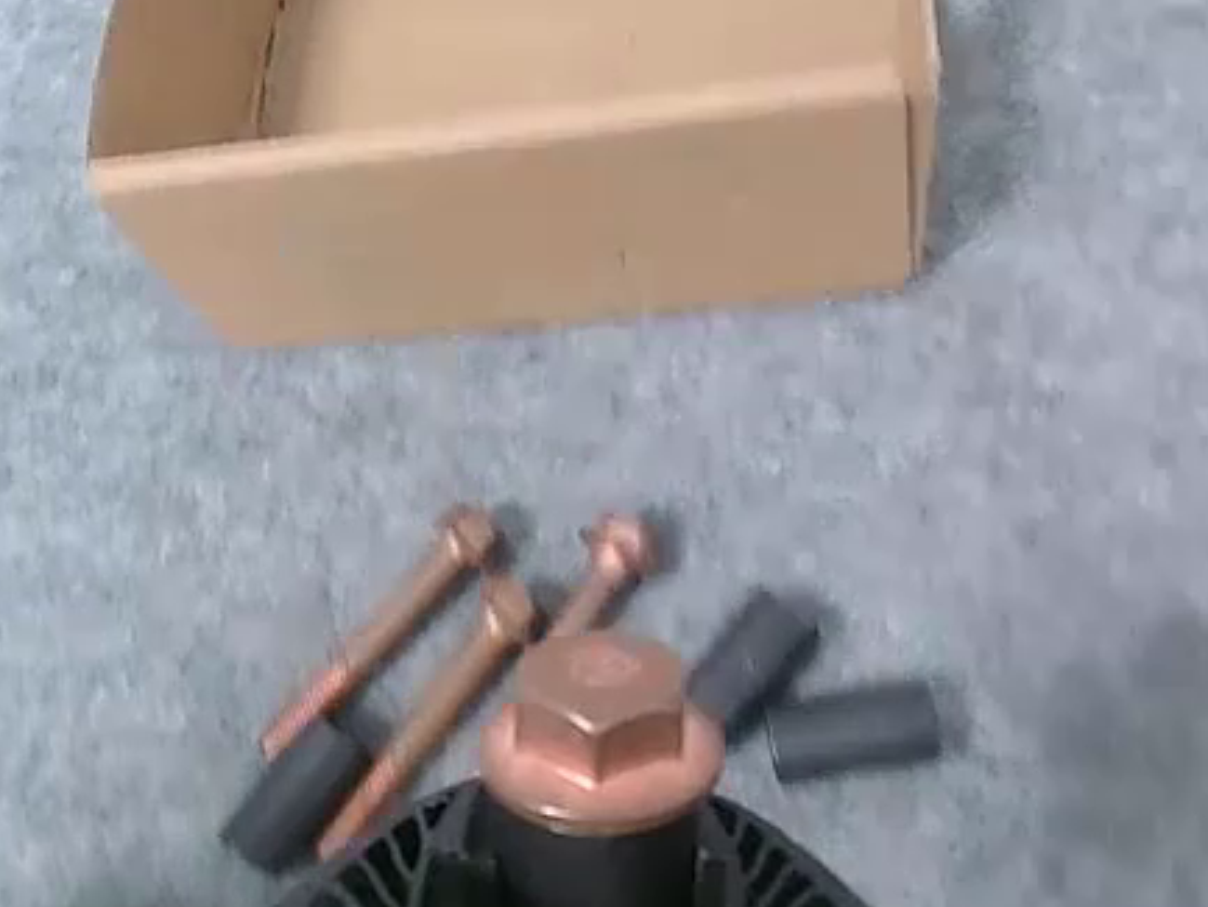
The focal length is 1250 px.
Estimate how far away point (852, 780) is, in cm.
26.7
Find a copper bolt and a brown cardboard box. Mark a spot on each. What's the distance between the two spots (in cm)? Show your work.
Copper bolt: at (464, 542), depth: about 29.0 cm
Brown cardboard box: at (361, 140), depth: about 26.9 cm
Difference in the image plane: about 8.6 cm
Depth difference = 29.0 - 26.9 = 2.1 cm
Straight-line distance = sqrt(difference in the image plane^2 + depth difference^2) = sqrt(8.6^2 + 2.1^2) = 8.9 cm
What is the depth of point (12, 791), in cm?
30.7
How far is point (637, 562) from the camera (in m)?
0.282
